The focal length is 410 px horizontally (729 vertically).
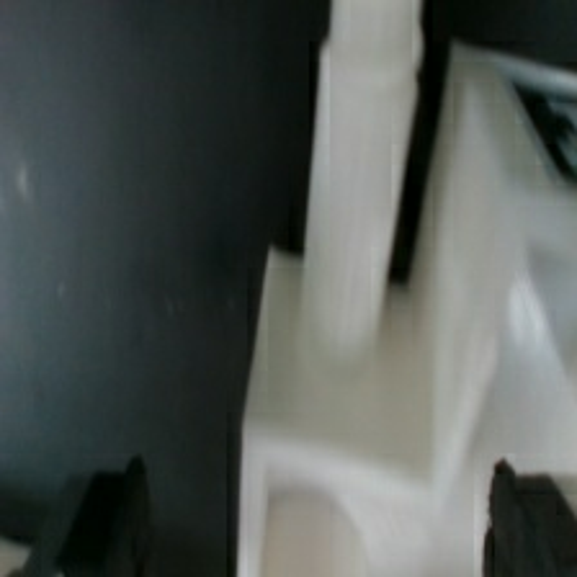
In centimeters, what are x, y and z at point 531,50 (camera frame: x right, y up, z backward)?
(4.4, 2.4, -7.5)

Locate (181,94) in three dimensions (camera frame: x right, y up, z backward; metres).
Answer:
(-0.022, 0.022, -0.082)

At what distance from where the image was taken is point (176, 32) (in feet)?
0.258

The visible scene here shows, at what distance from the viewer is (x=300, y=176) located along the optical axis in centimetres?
8.6

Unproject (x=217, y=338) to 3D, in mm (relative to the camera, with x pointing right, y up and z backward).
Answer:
(-19, -8, -102)

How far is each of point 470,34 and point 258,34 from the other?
0.129 feet

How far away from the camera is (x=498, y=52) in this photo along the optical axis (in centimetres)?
7.6

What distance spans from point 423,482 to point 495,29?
0.048m

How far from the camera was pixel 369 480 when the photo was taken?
71mm

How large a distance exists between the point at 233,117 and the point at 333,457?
0.140 feet

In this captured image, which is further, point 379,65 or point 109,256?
point 109,256

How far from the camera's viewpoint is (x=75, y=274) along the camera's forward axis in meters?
0.099

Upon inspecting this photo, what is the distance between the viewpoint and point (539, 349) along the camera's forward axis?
0.304 feet

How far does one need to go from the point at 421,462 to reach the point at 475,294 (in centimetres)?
1.9

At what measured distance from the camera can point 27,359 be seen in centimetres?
11.0

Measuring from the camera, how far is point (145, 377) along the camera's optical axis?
0.355ft

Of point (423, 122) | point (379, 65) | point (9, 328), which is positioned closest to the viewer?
point (379, 65)

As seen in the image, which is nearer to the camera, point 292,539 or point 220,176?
point 220,176

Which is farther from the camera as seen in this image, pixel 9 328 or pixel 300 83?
pixel 9 328

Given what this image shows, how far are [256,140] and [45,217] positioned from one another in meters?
0.052

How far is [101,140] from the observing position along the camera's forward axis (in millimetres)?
87

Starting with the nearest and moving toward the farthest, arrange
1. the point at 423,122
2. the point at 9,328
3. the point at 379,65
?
the point at 379,65, the point at 423,122, the point at 9,328

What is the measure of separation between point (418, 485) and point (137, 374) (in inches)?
2.90
